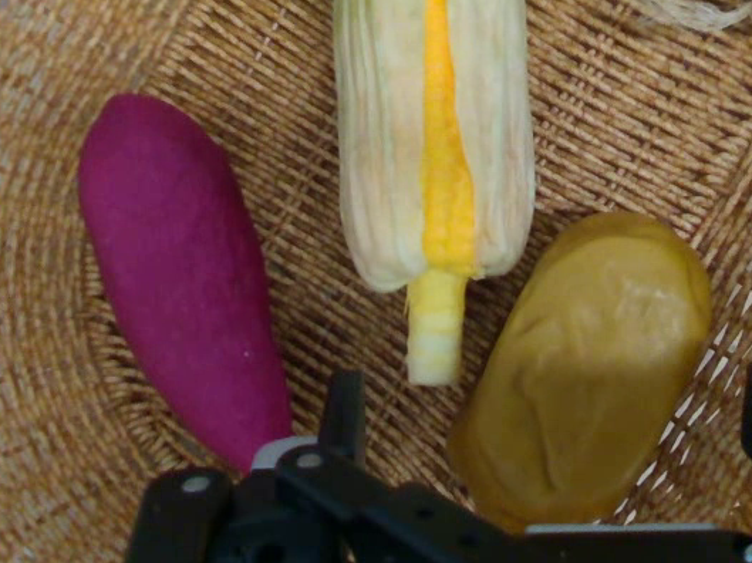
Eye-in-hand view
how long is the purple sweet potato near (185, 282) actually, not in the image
About 111mm.
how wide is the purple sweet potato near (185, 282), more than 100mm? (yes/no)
No.
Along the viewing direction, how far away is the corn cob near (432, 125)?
About 222mm.
